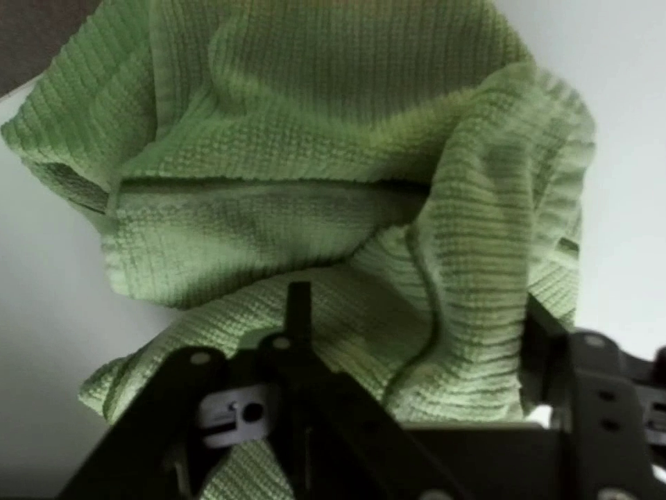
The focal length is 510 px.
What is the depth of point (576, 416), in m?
0.090
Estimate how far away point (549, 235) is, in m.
0.159
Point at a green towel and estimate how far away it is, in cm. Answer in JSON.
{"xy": [335, 143], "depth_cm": 15.4}
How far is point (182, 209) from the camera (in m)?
0.157
